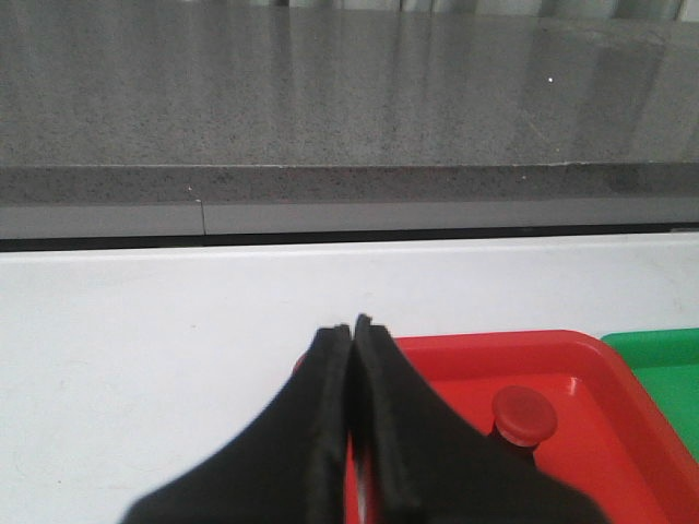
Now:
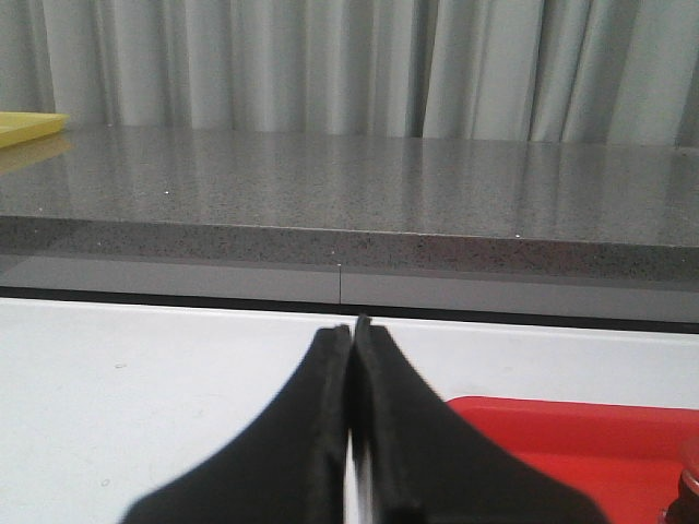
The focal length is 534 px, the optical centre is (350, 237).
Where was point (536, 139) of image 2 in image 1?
[408, 8]
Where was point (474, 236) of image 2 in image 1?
[335, 165]
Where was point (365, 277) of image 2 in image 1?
[227, 209]
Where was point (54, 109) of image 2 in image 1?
out of view
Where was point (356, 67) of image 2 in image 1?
out of view
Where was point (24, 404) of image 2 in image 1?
out of view
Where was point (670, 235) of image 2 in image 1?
[515, 150]
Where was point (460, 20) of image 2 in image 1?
out of view
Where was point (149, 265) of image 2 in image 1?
out of view
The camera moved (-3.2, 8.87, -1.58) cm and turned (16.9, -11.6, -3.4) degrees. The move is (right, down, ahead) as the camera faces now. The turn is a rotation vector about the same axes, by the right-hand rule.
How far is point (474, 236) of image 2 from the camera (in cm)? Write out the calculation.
Same point in image 1: (335, 165)
Lens distortion: small
Corrected for the turn = (335, 165) rotated by (-16.9, 11.6, 3.4) degrees = (445, 327)
Disparity in y = 327 − 236 = 91 px
Pixels from centre = 327 − 237 = 90 px
Depth = (focal length × move down − pixels from centre × move ahead) / disparity = (534 × 8.87 − 90 × (-1.58)) / 91 = (4736.58 − (-142.2)) / 91 = 4878.78 / 91 = 53.6 cm
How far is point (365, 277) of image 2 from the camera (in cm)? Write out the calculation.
Same point in image 1: (227, 209)
Lens distortion: small
Corrected for the turn = (227, 209) rotated by (-16.9, 11.6, 3.4) degrees = (333, 364)
Disparity in y = 364 − 277 = 87 px
Pixels from centre = 364 − 237 = 127 px
Depth = (focal length × move down − pixels from centre × move ahead) / disparity = (534 × 8.87 − 127 × (-1.58)) / 87 = (4736.58 − (-200.66)) / 87 = 4937.24 / 87 = 56.7 cm
